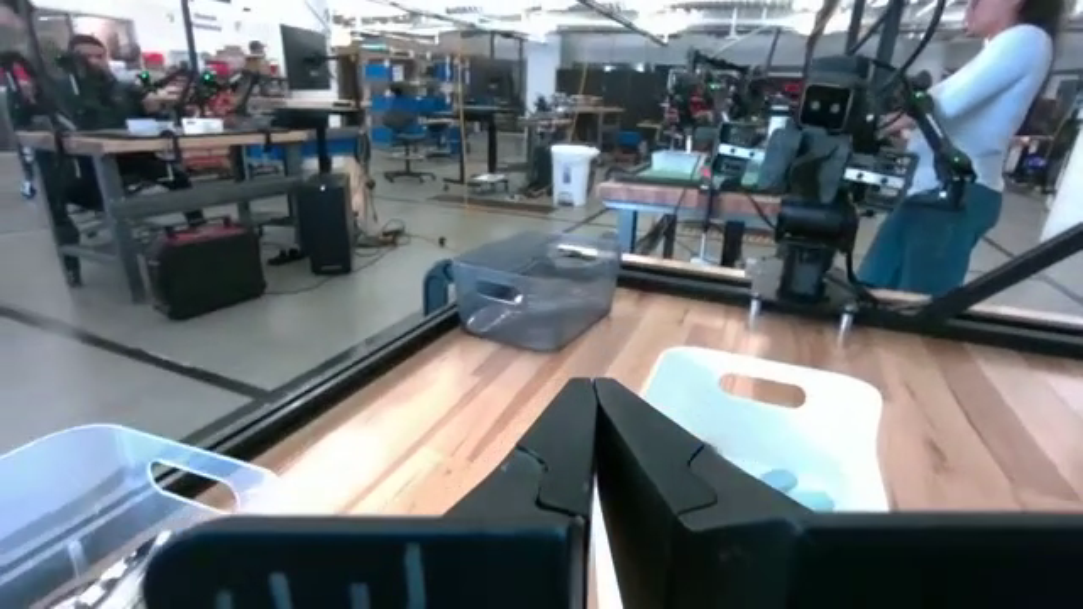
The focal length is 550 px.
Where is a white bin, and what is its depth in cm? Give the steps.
Location: (572, 158)
Opposite edges: (574, 146), (574, 205)
Size in the image = 205 - 146 = 59 px
Real size: about 53.6 cm
Distance from the camera = focal length * real size / size in the image = 550 * 53.6 / 59 = 499.7 cm
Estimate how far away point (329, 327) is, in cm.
274.8
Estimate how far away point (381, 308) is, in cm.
302.2
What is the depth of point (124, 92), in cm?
292.2
